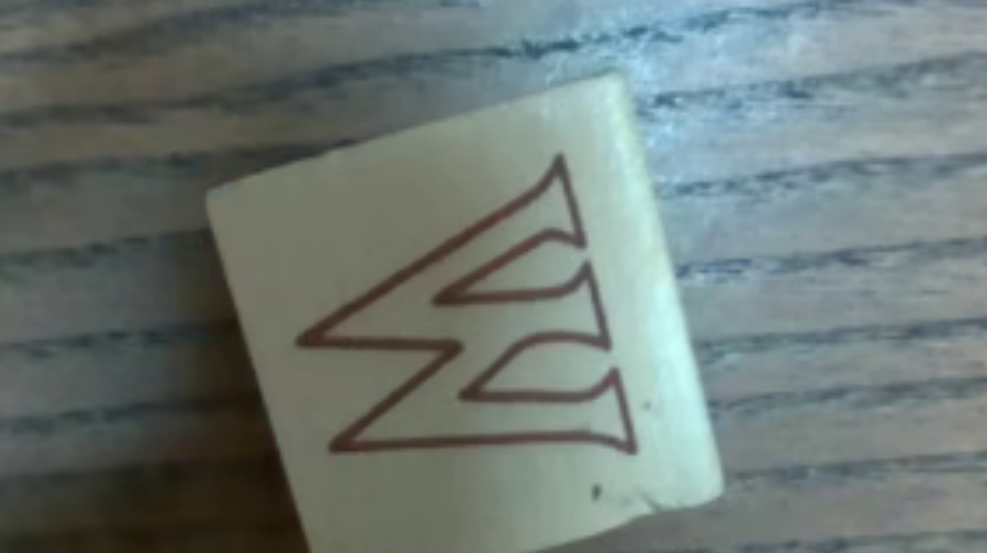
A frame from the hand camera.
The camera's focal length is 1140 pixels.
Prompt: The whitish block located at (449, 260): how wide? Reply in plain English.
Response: I'd say 2.9 cm.

